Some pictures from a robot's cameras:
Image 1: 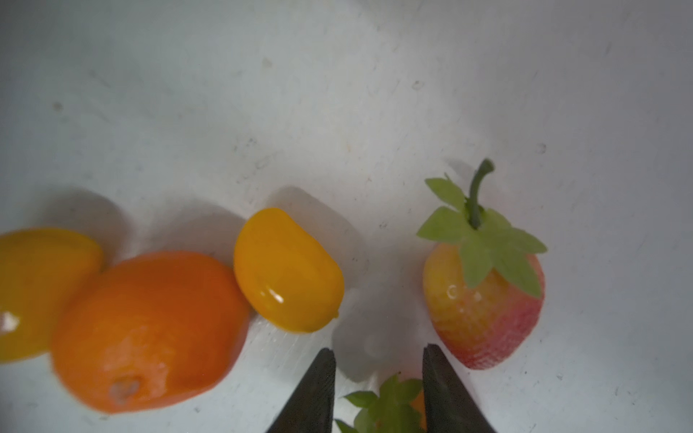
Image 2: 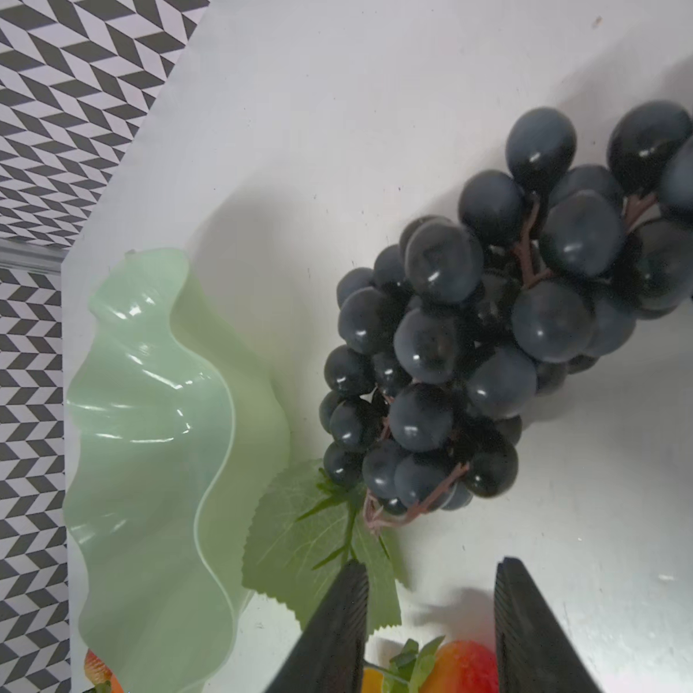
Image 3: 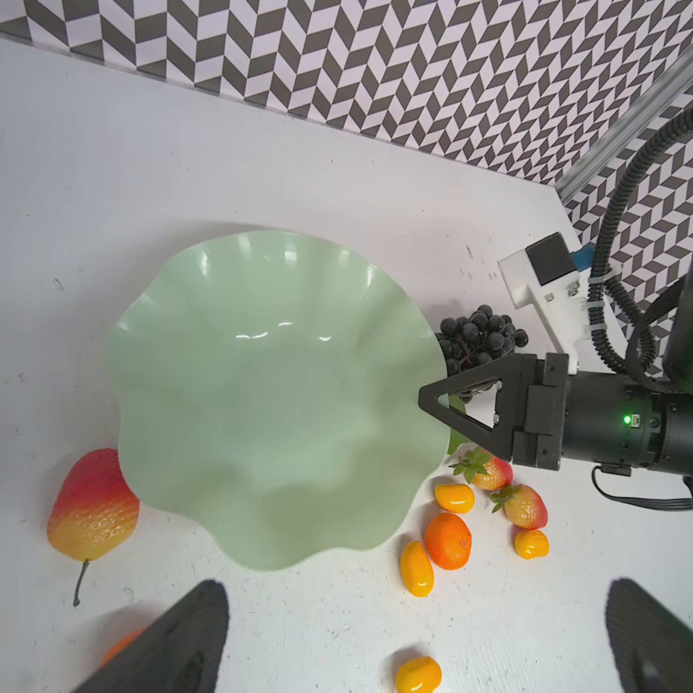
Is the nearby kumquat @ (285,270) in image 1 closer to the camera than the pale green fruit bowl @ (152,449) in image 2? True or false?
true
